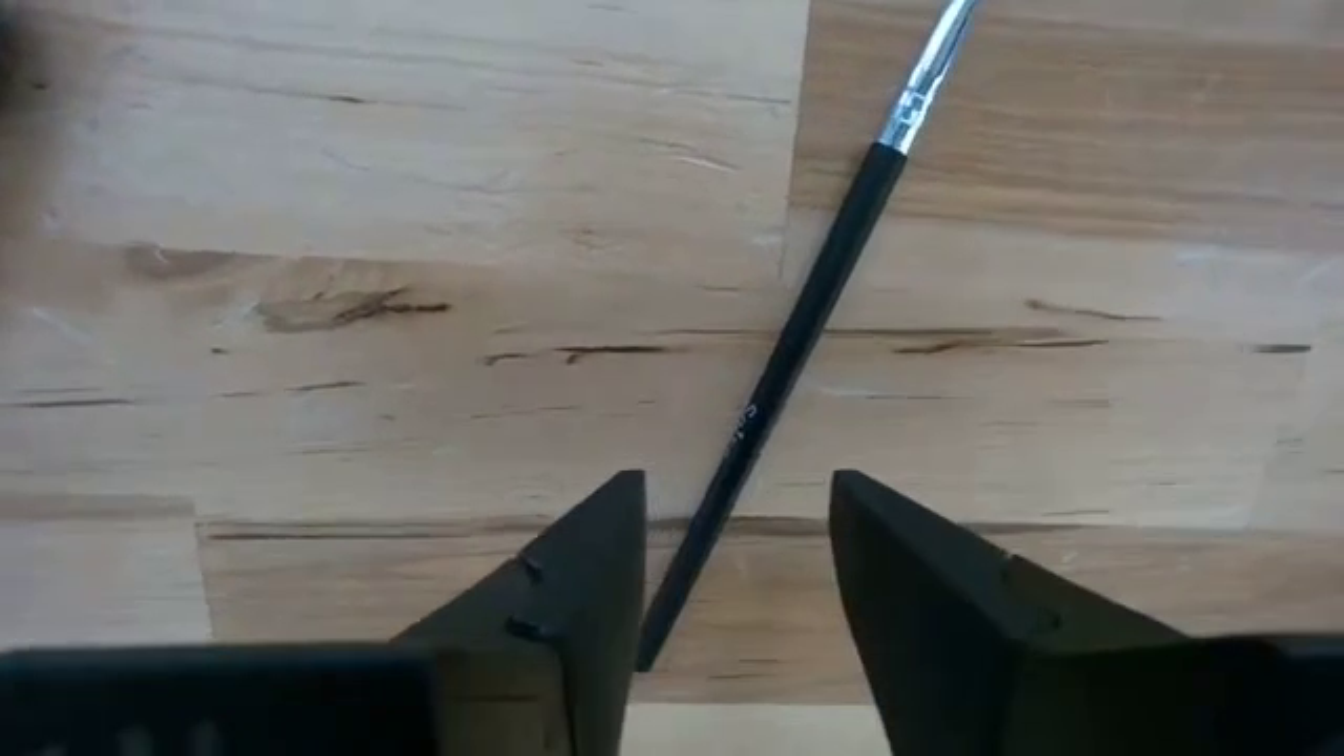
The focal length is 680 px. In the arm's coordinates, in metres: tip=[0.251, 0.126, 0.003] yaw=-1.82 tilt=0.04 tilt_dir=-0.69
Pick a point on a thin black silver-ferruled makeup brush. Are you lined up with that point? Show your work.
Thin black silver-ferruled makeup brush: at (885, 160)
Spot straight below the gripper: (742, 452)
Gap right in the image ≈ 0.022 m
Gap up in the image ≈ 0.051 m
Image right, in the arm's axes = (cos(yaw), sin(yaw)) = (cos(-1.82), sin(-1.82)) = (-0.247, -0.969)
Image up, in the arm's axes = (-sin(yaw), cos(yaw)) = (0.969, -0.247)
Move = gap right · image right + gap up · image up = 0.022 · (-0.247, -0.969) + 0.051 · (0.969, -0.247) = (0.044, -0.034) m
New position = tip + move = (0.251, 0.126) + (0.044, -0.034) = (0.295, 0.092) m
Length of the move = √(0.044² + (-0.034)²) = 0.056 m
Lined up (within 0.02 m)? 0.056 ≥ 0.02, so no
